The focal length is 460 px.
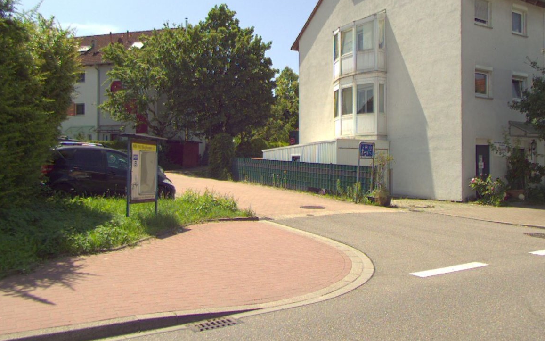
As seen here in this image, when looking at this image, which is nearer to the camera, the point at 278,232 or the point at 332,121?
the point at 278,232

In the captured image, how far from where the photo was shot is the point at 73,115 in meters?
39.0

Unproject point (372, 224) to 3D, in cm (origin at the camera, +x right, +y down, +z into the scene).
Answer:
(226, 117, 1068)

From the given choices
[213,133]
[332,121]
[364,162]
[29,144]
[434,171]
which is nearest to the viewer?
[29,144]

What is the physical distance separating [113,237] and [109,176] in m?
5.23

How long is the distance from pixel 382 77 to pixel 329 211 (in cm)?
1047

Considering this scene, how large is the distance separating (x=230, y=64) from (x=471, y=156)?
52.9 ft

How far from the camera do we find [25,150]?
306 inches

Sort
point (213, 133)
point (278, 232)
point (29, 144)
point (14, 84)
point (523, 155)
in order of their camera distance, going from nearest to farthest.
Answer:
point (14, 84)
point (29, 144)
point (278, 232)
point (523, 155)
point (213, 133)

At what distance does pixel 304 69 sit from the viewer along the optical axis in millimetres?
26087

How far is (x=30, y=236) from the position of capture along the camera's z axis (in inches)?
262

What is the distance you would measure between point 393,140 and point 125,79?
20.2 metres

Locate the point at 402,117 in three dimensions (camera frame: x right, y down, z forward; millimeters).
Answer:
(5564, -2193, 20070)

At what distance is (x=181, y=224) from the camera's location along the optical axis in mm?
9581

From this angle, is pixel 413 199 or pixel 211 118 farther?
pixel 211 118

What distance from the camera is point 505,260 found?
7.45 metres

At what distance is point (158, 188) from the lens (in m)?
12.1

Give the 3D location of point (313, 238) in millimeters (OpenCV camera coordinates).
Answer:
(784, 1246, 8911)

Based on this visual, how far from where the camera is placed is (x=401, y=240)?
900 centimetres

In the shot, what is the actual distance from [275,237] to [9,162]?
15.6ft

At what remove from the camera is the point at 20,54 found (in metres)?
7.24

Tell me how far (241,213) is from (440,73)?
447 inches

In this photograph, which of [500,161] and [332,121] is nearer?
[500,161]
